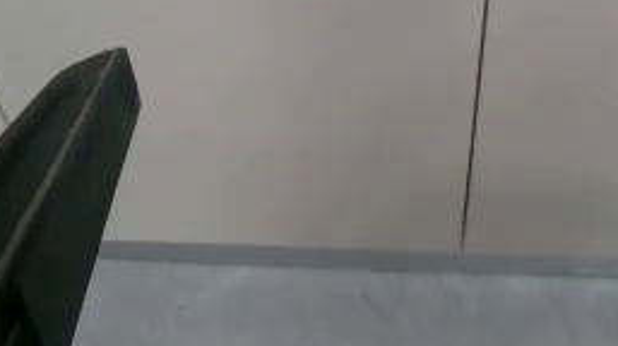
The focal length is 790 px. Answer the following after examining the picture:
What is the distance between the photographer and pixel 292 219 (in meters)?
0.715

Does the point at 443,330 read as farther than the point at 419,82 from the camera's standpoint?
Yes

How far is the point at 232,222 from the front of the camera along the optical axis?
722mm

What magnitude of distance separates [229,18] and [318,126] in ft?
0.396

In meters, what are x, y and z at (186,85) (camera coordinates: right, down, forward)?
(-0.094, -0.068, 0.599)

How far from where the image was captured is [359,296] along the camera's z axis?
2.712 ft

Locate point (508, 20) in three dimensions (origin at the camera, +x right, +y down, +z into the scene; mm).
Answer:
(136, -104, 517)

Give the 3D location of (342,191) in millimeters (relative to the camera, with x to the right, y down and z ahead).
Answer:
(29, 15, 677)

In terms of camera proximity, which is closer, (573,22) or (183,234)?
(573,22)

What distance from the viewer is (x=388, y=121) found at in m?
0.607

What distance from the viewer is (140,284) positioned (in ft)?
2.789

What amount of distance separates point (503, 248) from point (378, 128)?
195 mm

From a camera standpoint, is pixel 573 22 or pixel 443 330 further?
pixel 443 330

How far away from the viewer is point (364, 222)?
0.707 meters

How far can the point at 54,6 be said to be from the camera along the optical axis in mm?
552

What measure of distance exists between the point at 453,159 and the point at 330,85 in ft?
0.415

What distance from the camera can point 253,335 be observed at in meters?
0.809

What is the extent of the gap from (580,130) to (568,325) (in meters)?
0.276

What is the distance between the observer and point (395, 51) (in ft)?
1.803

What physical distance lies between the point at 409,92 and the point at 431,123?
39mm

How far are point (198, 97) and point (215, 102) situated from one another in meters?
0.013
